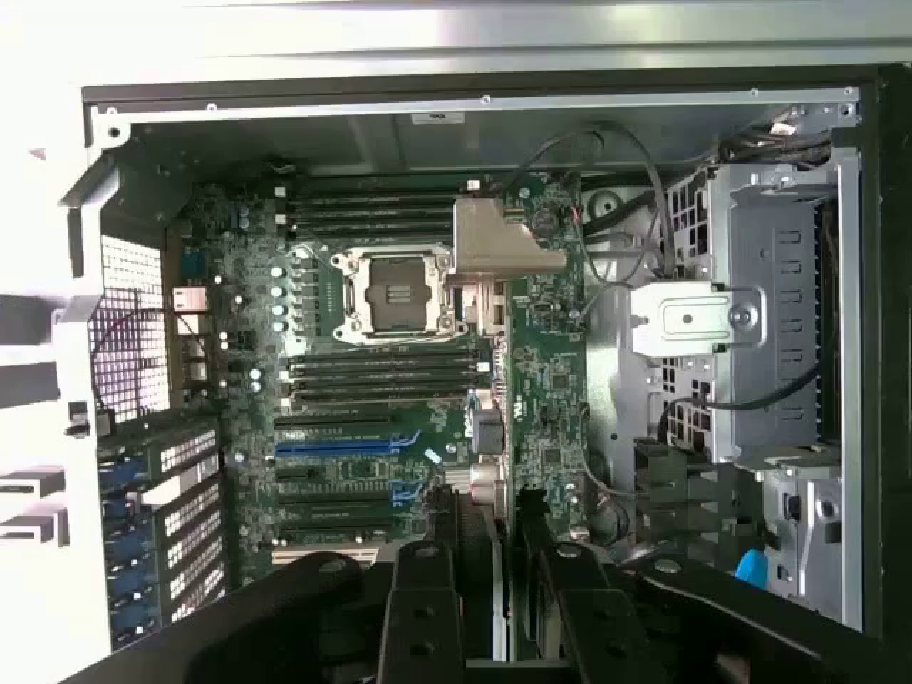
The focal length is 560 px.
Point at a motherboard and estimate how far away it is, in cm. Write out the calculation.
Pixel: (356, 395)
Edges: (198, 382), (584, 375)
Span in pixels = sqrt((584 - 198)**2 + (382 - 375)**2) = 386 px
Real span ~ 29.5 cm
Depth = focal length * real span / span in pixels = 560 * 29.5 / 386 = 42.8 cm
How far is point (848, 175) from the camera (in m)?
0.293
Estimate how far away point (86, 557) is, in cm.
28.7
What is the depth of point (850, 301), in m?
0.293
